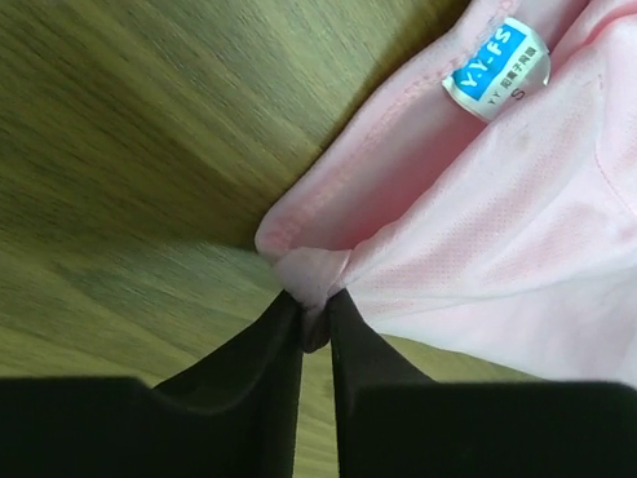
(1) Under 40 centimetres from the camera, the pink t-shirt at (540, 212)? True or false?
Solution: True.
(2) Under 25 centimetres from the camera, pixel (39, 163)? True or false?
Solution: True.
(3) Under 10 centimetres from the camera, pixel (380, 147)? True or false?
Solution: False.
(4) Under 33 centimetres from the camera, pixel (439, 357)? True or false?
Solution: True.
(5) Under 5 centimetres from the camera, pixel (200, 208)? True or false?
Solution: False.
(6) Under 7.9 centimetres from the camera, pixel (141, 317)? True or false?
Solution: False.
